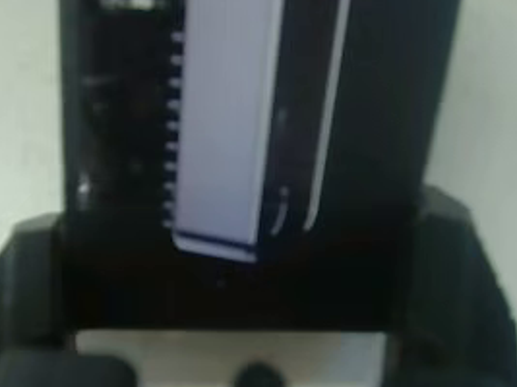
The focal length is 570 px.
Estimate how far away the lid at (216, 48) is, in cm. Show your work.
Physical size ~ 6.0 cm
Edge pixels: (62, 48), (450, 48)
Apparent size = 450 - 62 = 388 px
Depth = focal length * physical size / apparent size = 570 * 6.0 / 388 = 8.8 cm
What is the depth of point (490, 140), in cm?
14.4
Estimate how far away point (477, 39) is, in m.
0.150
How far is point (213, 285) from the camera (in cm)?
9.5
